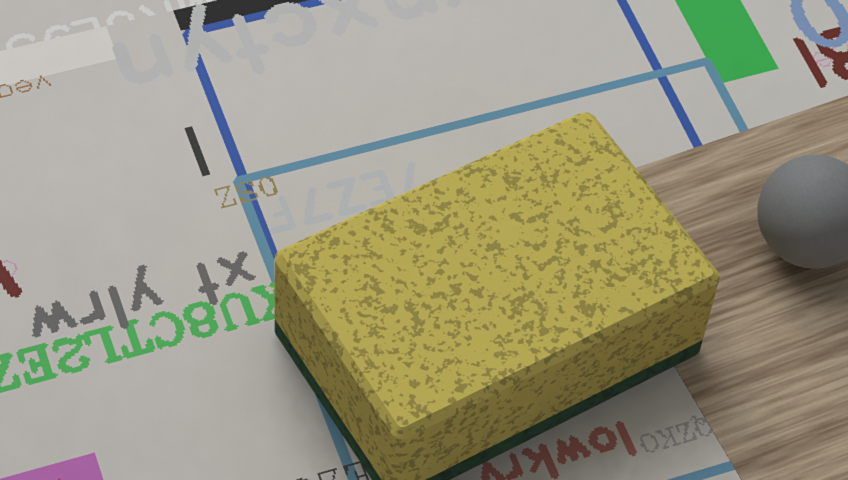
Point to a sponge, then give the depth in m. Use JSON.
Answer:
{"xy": [492, 303], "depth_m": 0.610}

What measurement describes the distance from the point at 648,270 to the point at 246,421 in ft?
0.369

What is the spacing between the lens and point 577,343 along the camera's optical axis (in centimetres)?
60.5

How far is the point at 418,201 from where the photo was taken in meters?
0.627

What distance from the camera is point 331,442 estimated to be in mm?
628

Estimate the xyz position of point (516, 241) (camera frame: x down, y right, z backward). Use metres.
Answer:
(0.000, 0.024, -0.622)

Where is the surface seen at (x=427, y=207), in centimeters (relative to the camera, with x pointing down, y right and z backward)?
(-0.8, 0.1, -62.6)

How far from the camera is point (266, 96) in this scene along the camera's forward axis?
69.2 centimetres

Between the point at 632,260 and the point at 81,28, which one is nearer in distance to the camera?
the point at 632,260

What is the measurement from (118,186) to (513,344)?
0.439ft

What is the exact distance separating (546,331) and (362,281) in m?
0.049

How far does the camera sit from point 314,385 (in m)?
0.631

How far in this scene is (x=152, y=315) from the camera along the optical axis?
647 millimetres

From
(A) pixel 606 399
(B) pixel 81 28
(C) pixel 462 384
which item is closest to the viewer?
(C) pixel 462 384

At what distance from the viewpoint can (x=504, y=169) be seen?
0.635m

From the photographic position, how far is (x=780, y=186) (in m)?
0.650

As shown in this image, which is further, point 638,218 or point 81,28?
point 81,28

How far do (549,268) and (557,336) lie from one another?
2.1 centimetres
